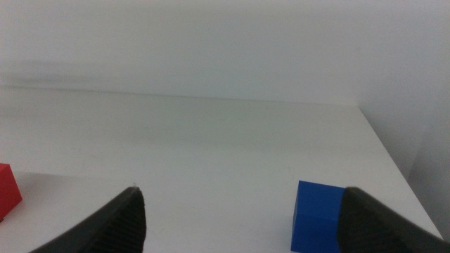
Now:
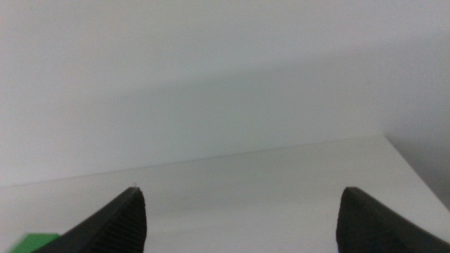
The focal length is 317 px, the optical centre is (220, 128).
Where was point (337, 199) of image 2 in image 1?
[303, 157]
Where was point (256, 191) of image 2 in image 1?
[222, 137]
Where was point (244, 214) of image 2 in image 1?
[206, 155]
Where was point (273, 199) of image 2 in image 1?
[239, 148]
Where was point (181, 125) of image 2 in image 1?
[157, 57]
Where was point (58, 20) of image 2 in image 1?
out of view
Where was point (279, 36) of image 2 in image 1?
out of view
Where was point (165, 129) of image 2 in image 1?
[138, 58]
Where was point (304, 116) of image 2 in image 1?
[286, 76]
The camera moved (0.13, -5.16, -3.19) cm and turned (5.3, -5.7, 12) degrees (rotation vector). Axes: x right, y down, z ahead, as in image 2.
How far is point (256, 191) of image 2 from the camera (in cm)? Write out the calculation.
Same point in image 1: (222, 137)
Lens distortion: small
Corrected for the turn = (222, 137) rotated by (-5.3, 5.7, -12) degrees = (259, 163)
Parallax in y = 163 − 191 = -28 px
Pixels from centre = 163 − 128 = 35 px
Depth = (focal length × move down − pixels from centre × move ahead) ÷ parallax = (317 × (-5.16) − 35 × (-3.19)) ÷ (-28) = (-1635.72 − (-111.65)) ÷ (-28) = -1524.07 ÷ (-28) = 54.4 cm
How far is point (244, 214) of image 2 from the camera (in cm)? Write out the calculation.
Same point in image 1: (206, 155)
Lens distortion: small
Corrected for the turn = (206, 155) rotated by (-5.3, 5.7, -12) degrees = (246, 184)
Parallax in y = 184 − 214 = -30 px
Pixels from centre = 184 − 128 = 56 px
Depth = (focal length × move down − pixels from centre × move ahead) ÷ parallax = (317 × (-5.16) − 56 × (-3.19)) ÷ (-30) = (-1635.72 − (-178.64)) ÷ (-30) = -1457.08 ÷ (-30) = 48.6 cm
